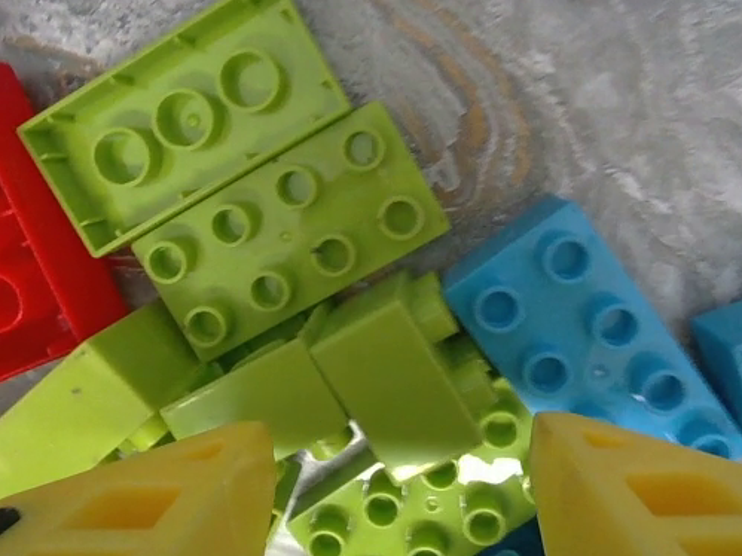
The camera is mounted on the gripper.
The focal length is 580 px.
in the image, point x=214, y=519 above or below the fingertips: below
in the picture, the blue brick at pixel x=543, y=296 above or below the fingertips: above
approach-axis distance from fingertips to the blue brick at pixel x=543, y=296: 2.7 centimetres
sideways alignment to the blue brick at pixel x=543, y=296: right by 2.8 centimetres
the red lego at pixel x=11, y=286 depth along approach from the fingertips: 3.4 centimetres
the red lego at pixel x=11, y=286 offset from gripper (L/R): left by 8.1 centimetres
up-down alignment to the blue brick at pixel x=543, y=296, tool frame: up by 1.1 centimetres
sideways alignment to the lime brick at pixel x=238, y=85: left by 3.4 centimetres
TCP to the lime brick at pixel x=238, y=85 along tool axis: 5.3 centimetres
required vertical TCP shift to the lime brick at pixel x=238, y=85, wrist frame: up by 4.6 centimetres
